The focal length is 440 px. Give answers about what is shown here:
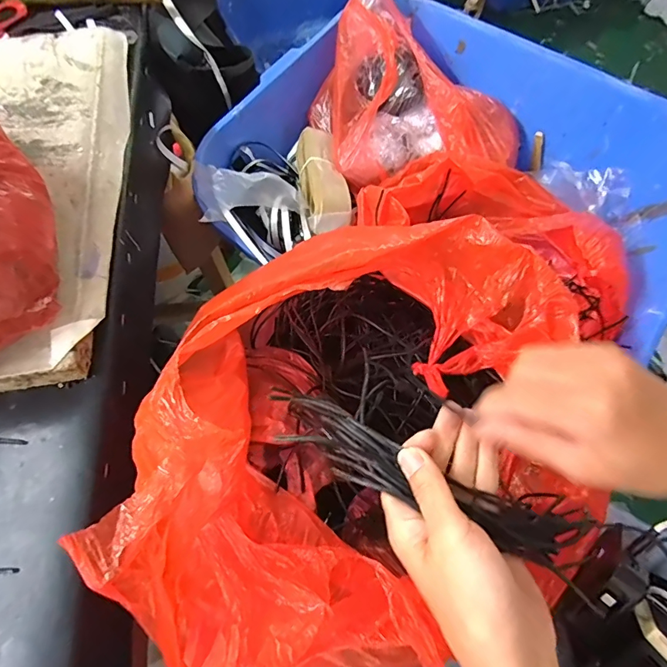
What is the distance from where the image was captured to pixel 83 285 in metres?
0.34

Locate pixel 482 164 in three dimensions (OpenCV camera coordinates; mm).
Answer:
(205, -232, 598)

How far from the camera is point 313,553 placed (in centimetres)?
28.4

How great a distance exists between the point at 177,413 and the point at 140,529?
84 millimetres

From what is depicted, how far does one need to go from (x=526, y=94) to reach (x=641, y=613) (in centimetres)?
68.1

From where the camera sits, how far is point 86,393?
1.065 ft

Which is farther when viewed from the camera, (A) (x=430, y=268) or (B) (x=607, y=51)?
(B) (x=607, y=51)

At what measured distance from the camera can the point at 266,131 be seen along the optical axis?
0.61m

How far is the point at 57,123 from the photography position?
412 mm

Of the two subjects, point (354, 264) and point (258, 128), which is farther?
point (258, 128)

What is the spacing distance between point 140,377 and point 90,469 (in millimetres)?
93

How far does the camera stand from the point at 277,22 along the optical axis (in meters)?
1.60

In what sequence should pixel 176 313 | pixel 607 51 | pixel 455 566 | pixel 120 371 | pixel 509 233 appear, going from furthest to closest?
pixel 607 51 > pixel 176 313 > pixel 509 233 > pixel 120 371 > pixel 455 566

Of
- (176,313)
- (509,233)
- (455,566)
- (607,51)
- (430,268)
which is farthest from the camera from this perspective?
(607,51)

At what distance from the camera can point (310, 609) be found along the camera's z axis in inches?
9.92

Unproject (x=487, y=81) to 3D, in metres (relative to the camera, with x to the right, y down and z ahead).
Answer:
(0.245, -0.403, 0.696)

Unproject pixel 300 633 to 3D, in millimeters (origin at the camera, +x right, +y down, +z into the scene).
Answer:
(-18, 165, 240)

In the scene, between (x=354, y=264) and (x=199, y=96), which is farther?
(x=199, y=96)

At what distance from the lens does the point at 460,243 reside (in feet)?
1.36

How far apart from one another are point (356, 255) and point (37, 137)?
316mm

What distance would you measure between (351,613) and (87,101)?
0.50 m

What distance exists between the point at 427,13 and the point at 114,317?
67.3 centimetres

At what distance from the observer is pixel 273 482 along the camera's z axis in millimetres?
332
